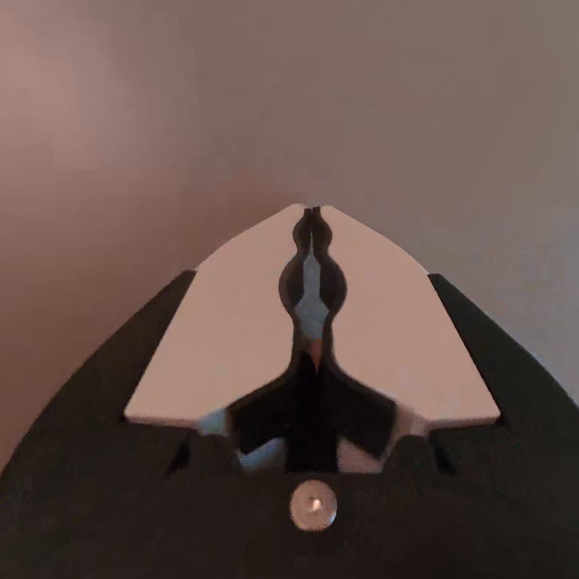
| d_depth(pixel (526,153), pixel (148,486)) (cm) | 9.7 |
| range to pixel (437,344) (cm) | 7.8 |
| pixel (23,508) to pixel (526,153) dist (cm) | 18.8 |
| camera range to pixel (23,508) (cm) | 6.0 |
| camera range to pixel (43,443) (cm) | 6.7 |
